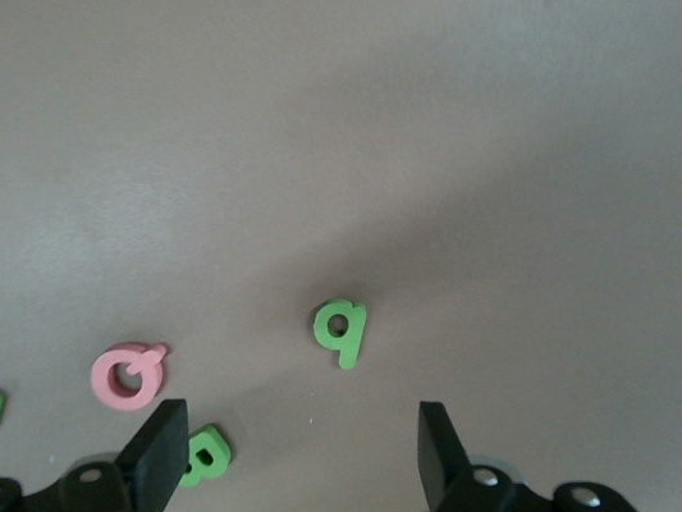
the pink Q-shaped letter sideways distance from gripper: left: 8.2 cm
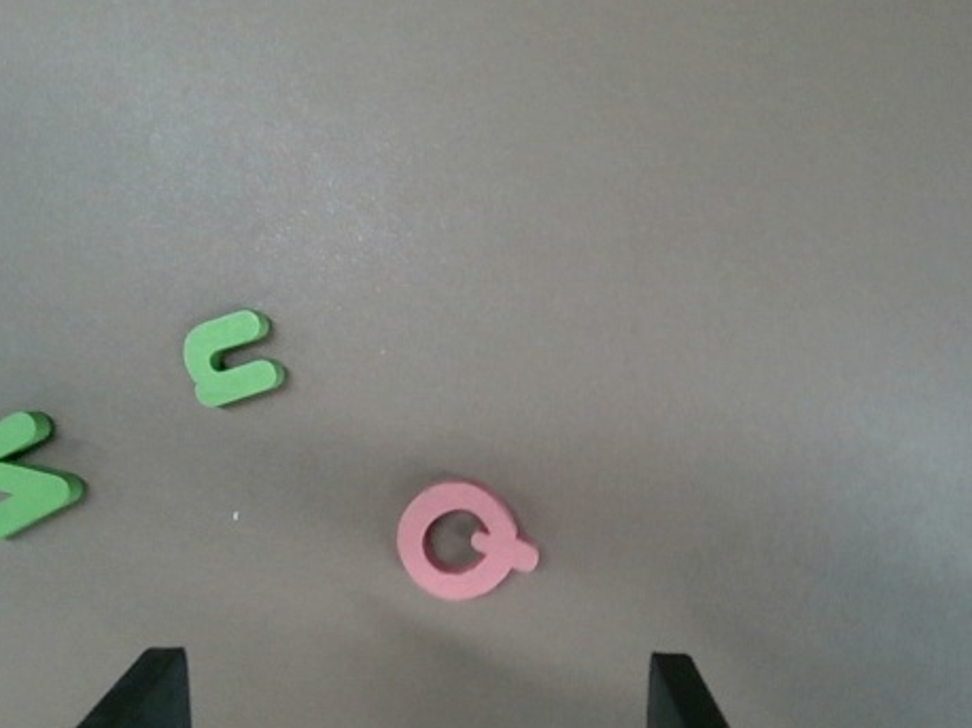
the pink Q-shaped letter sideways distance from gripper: right: 1.8 cm
